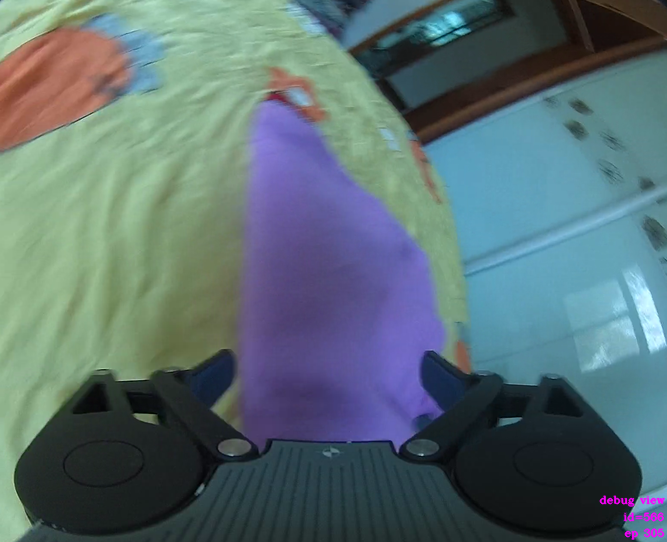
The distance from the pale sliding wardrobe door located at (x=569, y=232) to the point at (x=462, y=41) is 348.0 cm.
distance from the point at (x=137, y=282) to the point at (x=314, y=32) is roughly 57.0 cm
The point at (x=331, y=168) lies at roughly 31.7 cm from the camera.
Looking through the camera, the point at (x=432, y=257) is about 49.9 cm away.
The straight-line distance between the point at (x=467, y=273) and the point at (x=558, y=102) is 92.6 cm.
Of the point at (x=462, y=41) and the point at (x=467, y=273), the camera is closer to the point at (x=467, y=273).
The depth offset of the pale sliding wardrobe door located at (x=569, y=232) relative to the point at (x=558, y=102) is -24.6 cm.
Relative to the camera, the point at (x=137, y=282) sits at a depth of 13.6 cm.
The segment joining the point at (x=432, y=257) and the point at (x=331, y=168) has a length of 25.8 cm.
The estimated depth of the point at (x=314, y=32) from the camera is 47.8 cm.
